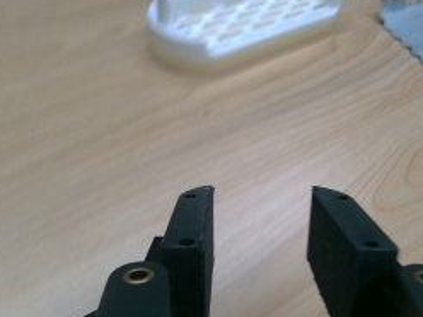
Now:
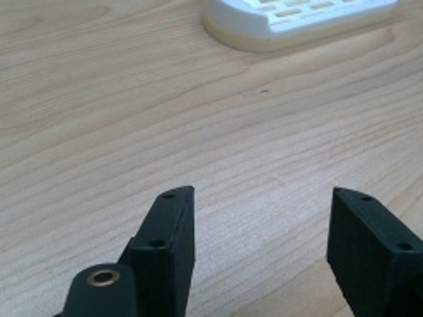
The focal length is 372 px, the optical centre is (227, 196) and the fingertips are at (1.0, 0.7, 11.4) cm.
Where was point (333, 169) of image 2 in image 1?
[269, 182]
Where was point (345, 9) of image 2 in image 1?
[286, 25]
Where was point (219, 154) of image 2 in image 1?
[160, 175]
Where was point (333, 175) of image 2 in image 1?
[269, 187]
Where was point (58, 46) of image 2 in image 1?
[15, 85]
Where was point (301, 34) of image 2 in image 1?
[242, 55]
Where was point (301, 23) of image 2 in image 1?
[241, 44]
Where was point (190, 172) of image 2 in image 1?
[133, 194]
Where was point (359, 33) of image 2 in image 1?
[302, 46]
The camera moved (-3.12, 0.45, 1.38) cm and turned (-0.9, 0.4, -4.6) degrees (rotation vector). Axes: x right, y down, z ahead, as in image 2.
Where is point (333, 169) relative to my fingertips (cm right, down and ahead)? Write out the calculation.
Match in image 1: (269, 182)
Lens distortion: small
With the camera's turn undone = (269, 182) rotated by (0.9, -0.4, 4.6) degrees = (268, 179)
Parallax in x = 268 - 333 = -65 px
Pixels from centre = 268 - 227 = 41 px
Depth = (focal length * move right - pixels from centre * move ahead) / parallax = (372 * (-3.12) - 41 * 1.38) / (-65) = (-1160.64 - 56.58) / (-65) = -1217.22 / (-65) = 18.7 cm
Right of the camera = (x - centre x) * depth / focal length = (333 - 227) * 18.7 / 372 = 5.3 cm
Down from the camera = (y - centre y) * depth / focal length = (169 - 196) * 18.7 / 372 = -1.4 cm
From the fingertips = (right, down, depth) - fingertips = (5.3, -1.4, 18.7) - (1.0, 0.7, 11.4) = (4.3, -2.1, 7.3) cm
Between the fingers? no
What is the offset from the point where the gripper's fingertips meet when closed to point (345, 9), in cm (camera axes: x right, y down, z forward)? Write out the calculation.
Match in image 1: (286, 25)
Lens distortion: small
With the camera's turn undone = (286, 25) rotated by (0.9, -0.4, 4.6) degrees = (298, 23)
Parallax in x = 298 - 345 = -47 px
Pixels from centre = 298 - 227 = 71 px
Depth = (focal length * move right - pixels from centre * move ahead) / parallax = (372 * (-3.12) - 71 * 1.38) / (-47) = (-1160.64 - 97.98) / (-47) = -1258.62 / (-47) = 26.8 cm
Right of the camera ~ 8.6 cm
Down from the camera ~ -13.6 cm
From the fingertips = (right, down, depth) - fingertips = (8.6, -13.6, 26.8) - (1.0, 0.7, 11.4) = (7.6, -14.3, 15.4) cm
Between the fingers? no
